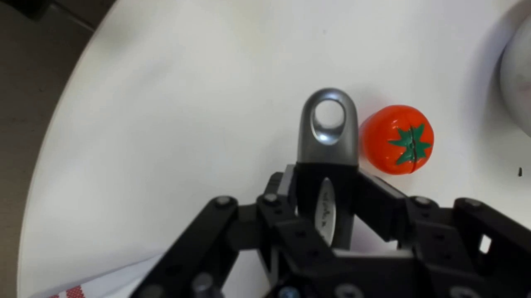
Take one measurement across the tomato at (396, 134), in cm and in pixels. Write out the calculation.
Physical span ≈ 5.7 cm
Edges: (395, 105), (398, 175)
Span in the image = sqrt((398 - 395)^2 + (175 - 105)^2) = 70 px
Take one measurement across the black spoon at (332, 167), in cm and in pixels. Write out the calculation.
Physical span ≈ 3.2 cm
Edges: (296, 165), (358, 170)
Span in the image = sqrt((358 - 296)^2 + (170 - 165)^2) = 62 px
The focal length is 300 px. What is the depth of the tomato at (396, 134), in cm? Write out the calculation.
Depth = focal length * physical span / span in the image = 300 * 5.7 / 70 = 24.4 cm
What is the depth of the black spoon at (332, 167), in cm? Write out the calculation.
Depth = focal length * physical span / span in the image = 300 * 3.2 / 62 = 15.5 cm
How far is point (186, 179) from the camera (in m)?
0.256
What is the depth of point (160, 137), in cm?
24.6
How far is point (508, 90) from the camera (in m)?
0.276
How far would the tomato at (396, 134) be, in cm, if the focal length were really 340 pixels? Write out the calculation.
Depth = focal length * physical span / span in the image = 340 * 5.7 / 70 = 27.7 cm
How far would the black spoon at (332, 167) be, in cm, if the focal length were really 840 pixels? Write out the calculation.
Depth = focal length * physical span / span in the image = 840 * 3.2 / 62 = 43.4 cm
